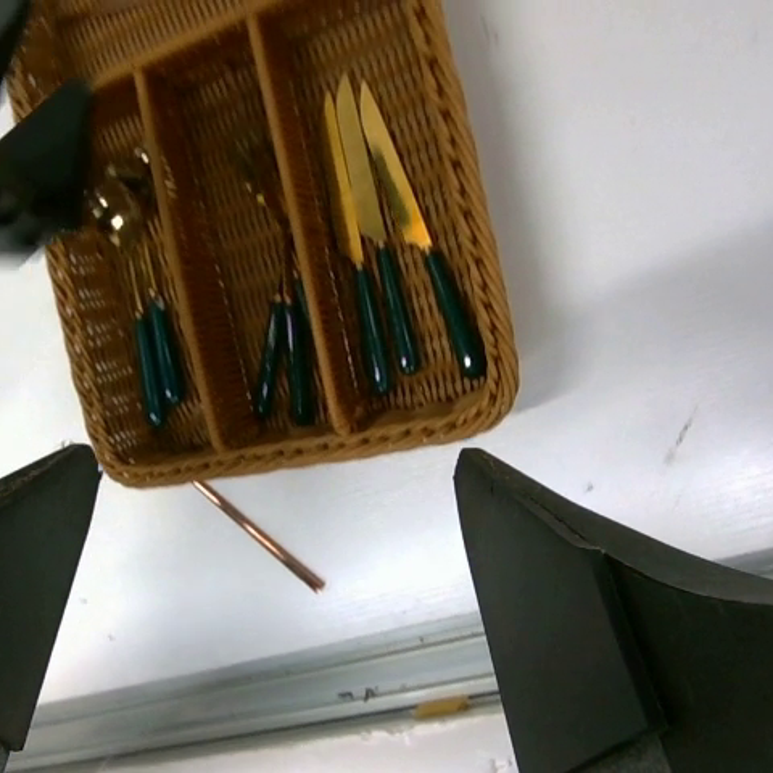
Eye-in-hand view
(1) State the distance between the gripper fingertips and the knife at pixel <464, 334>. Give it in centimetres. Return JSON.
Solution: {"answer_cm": 25.8}
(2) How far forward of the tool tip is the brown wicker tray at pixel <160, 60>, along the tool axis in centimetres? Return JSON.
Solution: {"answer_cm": 32.9}
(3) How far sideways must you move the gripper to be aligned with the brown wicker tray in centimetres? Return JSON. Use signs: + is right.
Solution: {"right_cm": -8.4}
